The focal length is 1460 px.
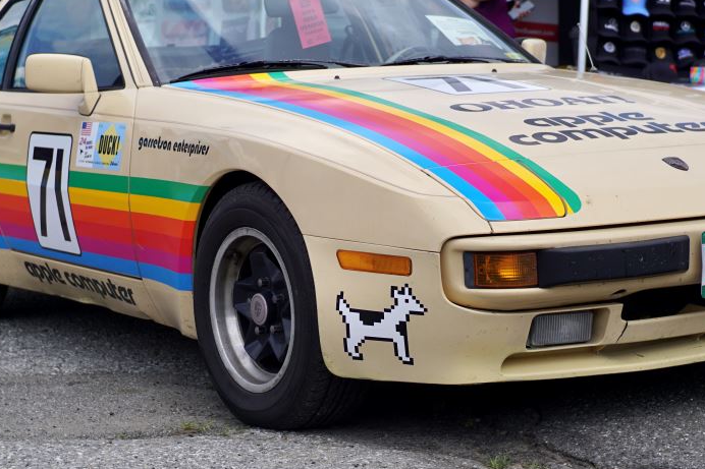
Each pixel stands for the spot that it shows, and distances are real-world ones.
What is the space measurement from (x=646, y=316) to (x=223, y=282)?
1.20m

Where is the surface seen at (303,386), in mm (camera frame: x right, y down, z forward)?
(-131, 403, 3904)

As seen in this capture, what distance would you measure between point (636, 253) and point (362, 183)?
71 centimetres

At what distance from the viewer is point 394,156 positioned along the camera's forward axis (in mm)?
3773

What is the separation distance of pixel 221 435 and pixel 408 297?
724mm

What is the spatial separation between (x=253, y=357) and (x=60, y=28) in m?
1.84

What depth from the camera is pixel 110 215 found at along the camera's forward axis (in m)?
4.73

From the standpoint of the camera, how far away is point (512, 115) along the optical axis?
13.7 feet

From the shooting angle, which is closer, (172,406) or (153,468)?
(153,468)

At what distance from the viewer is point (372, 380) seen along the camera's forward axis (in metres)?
4.04

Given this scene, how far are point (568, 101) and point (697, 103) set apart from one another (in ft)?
1.49

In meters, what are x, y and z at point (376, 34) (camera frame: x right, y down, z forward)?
(0.08, -0.69, 5.03)

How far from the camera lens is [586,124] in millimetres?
4164

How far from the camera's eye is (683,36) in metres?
10.4

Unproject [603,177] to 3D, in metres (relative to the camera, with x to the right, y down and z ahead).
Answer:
(0.65, -0.15, 3.82)

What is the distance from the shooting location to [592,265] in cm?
362

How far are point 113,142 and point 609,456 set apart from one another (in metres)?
1.93

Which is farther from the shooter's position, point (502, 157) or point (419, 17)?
point (419, 17)

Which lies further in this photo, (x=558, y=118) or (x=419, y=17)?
(x=419, y=17)

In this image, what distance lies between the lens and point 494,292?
359 centimetres

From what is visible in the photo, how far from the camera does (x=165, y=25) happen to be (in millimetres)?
4921
